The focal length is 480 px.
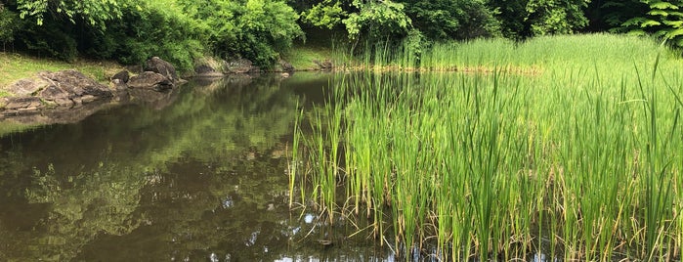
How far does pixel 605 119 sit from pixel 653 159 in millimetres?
394

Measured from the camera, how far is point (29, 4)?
34.4 feet

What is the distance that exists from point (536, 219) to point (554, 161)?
0.60 m

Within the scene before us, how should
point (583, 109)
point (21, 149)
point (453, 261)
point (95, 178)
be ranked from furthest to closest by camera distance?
point (21, 149)
point (95, 178)
point (583, 109)
point (453, 261)

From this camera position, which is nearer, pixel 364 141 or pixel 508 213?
pixel 508 213

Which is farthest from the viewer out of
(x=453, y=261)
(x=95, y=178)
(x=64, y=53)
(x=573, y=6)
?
(x=573, y=6)

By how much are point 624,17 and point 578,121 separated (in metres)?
28.7

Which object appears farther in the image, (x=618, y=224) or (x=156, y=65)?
(x=156, y=65)

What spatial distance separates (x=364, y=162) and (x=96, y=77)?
10995 mm

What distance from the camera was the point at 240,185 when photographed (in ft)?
14.6

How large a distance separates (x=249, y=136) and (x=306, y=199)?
9.91 ft

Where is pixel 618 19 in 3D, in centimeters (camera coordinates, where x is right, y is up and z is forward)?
(1537, 622, 2645)

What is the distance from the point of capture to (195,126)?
7.63 meters

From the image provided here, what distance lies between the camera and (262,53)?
19.7m

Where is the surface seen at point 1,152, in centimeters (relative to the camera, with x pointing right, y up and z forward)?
(-409, -25, 572)

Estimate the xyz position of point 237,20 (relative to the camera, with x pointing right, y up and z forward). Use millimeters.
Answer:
(-4160, 4454, 19109)

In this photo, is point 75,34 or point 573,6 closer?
point 75,34

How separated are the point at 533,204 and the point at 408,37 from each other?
1869 cm

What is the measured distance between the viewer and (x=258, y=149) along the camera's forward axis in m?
5.98

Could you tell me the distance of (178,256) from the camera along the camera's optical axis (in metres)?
2.97

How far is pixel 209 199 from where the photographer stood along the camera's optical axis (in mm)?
4059

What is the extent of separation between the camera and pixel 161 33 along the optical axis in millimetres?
15742

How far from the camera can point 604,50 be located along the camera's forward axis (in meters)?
12.1
